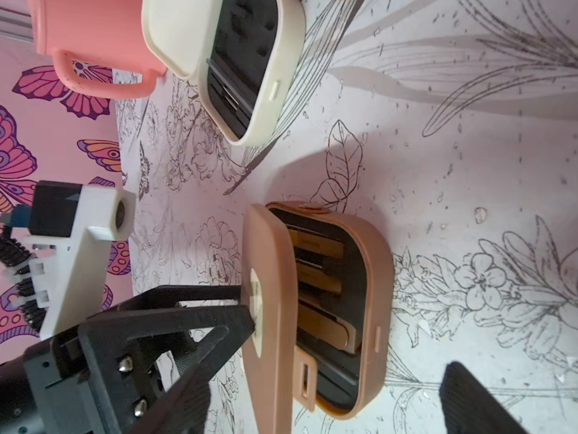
further back: pixel (300,136) or pixel (113,29) - pixel (113,29)
closest to lens, pixel (193,2) or pixel (561,215) - pixel (561,215)
estimated depth of pixel (401,313) - 0.15 m
extra depth of pixel (32,2) over pixel (308,2) - 0.13 m
Euclidean distance pixel (561,215) to pixel (32,2) - 0.45 m
